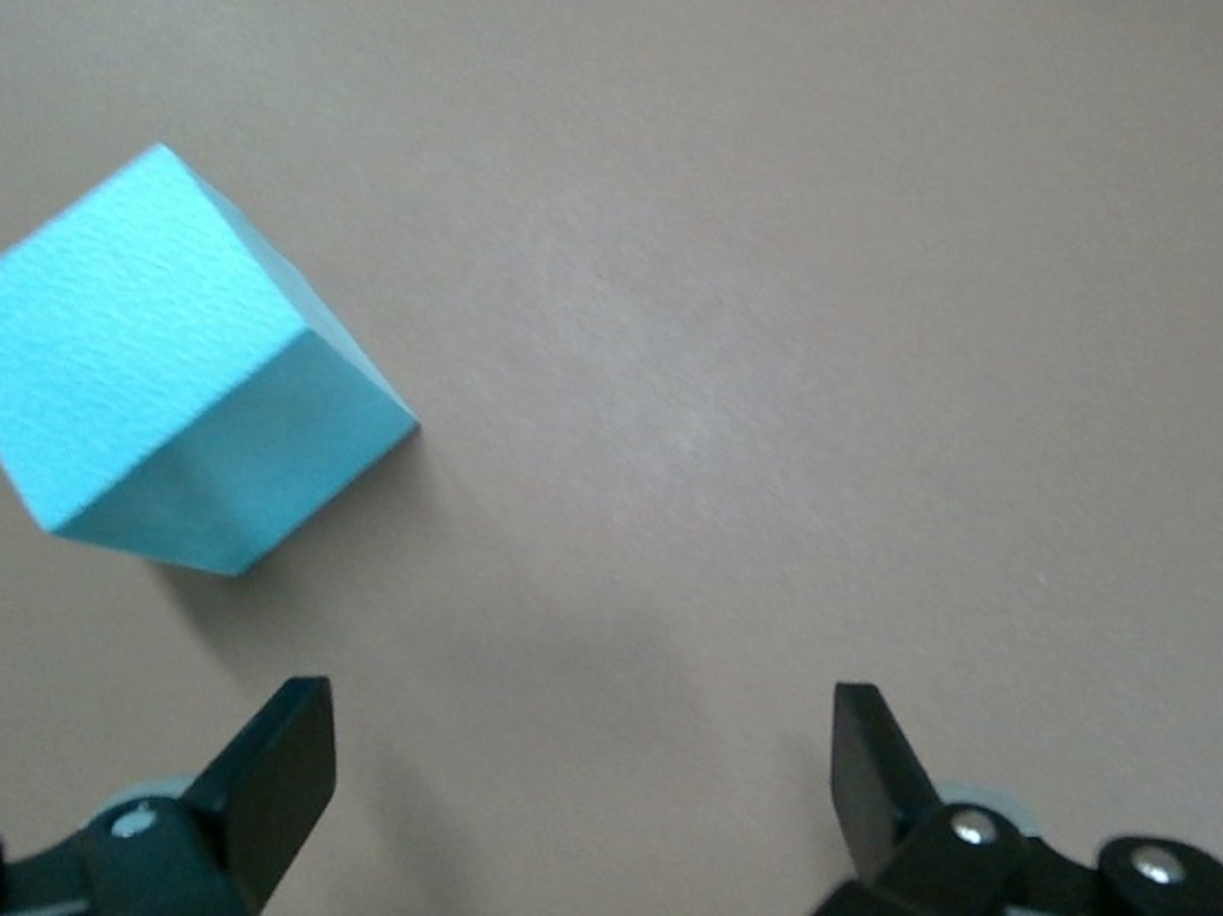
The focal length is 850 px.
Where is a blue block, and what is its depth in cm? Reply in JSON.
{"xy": [165, 389], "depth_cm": 16.1}
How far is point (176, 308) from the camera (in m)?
0.166
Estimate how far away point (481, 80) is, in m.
0.253
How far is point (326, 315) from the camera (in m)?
0.209
